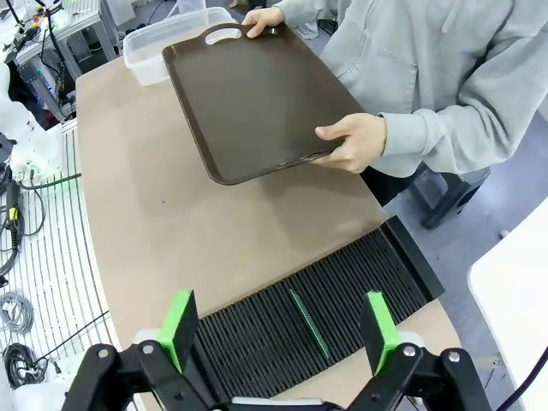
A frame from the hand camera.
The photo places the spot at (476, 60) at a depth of 41.0 cm.
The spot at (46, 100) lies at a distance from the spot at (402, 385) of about 228.0 cm.
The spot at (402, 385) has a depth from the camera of 7.2 cm.
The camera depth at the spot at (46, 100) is 155.0 cm.
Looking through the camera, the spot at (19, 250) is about 71.7 cm away.
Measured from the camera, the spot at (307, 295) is 53.6 cm away.
